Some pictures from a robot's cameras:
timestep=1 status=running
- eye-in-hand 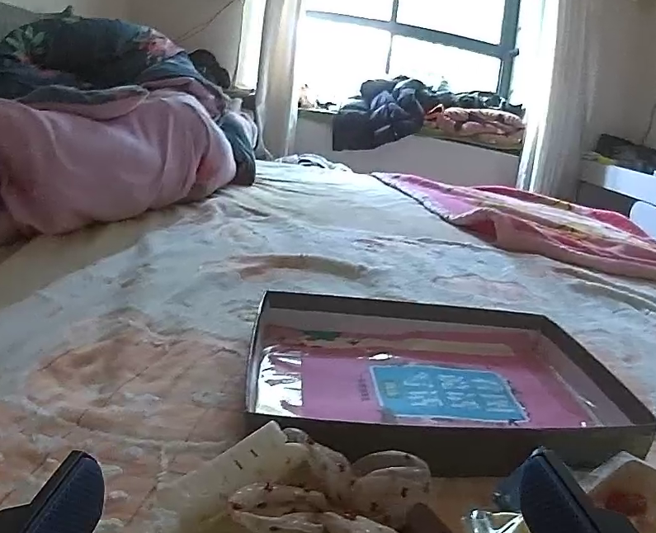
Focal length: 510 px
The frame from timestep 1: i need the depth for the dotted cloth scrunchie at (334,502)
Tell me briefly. Looks like 23.3 cm.
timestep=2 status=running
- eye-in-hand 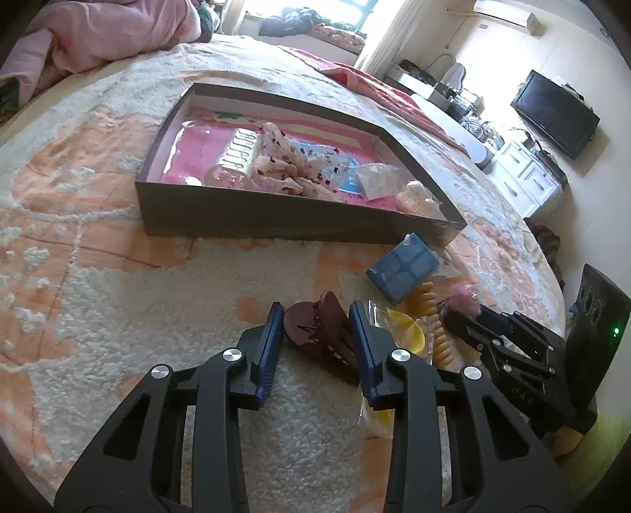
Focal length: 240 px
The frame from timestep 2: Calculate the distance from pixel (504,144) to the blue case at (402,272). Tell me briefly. Straight line: 194.3 cm.
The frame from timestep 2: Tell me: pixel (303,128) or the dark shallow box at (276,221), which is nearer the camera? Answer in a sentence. The dark shallow box at (276,221) is closest.
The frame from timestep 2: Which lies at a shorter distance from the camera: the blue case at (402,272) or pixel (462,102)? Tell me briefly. Looks like the blue case at (402,272).
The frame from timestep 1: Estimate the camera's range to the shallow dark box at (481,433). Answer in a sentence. That's 28.8 cm.
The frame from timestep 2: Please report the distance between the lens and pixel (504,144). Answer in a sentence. Its depth is about 126.6 cm.
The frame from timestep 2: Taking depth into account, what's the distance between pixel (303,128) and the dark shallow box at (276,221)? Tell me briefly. approx 21.9 cm
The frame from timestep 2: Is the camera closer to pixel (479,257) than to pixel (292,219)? No.
